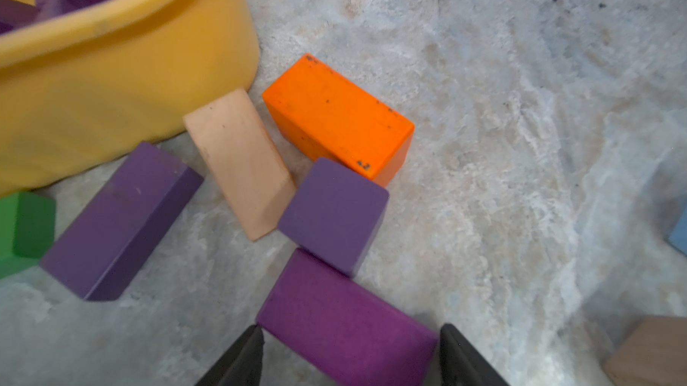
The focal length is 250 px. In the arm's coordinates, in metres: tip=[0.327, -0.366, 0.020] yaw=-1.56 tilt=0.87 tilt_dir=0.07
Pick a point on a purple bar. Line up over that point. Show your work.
Purple bar: at (345, 347)
Going straight down, the gripper lands at: (353, 332)
Gap right in the image ≈ -0.002 m
Gap up in the image ≈ -0.003 m
Image right, in the arm's axes = (cos(yaw), sin(yaw)) = (cos(-1.56), sin(-1.56)) = (0.011, -1.000)
Image up, in the arm's axes = (-sin(yaw), cos(yaw)) = (1.000, 0.011)
Move = gap right × image right + gap up × image up = -0.002 × (0.011, -1.000) + (-0.003) × (1.000, 0.011) = (-0.003, 0.002) m
New position = tip + move = (0.327, -0.366) + (-0.003, 0.002) = (0.324, -0.364) m
Length of the move = √((-0.003)² + 0.002²) = 0.004 m
Lined up to begin with (within 0.02 m)? 0.004 < 0.02, so yes
